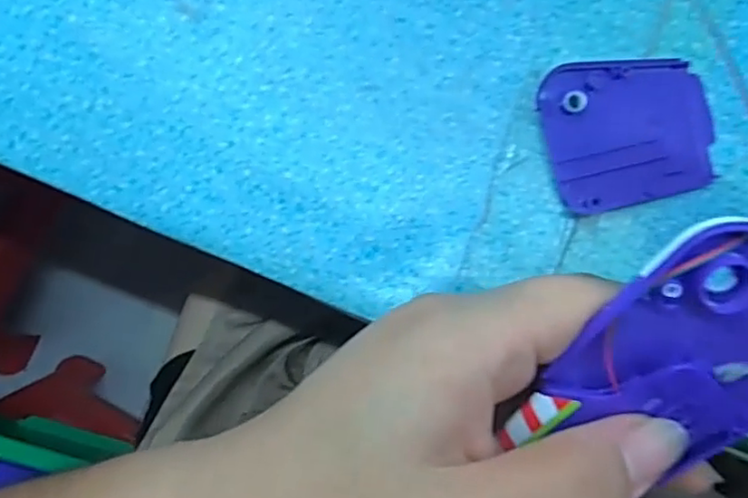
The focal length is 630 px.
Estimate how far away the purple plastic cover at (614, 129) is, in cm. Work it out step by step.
Opposite edges: (541, 137), (714, 137)
True size ≈ 6.2 cm
Size in the image = 714 − 541 = 173 px
Distance = focal length × true size / size in the image = 630 × 6.2 / 173 = 22.6 cm
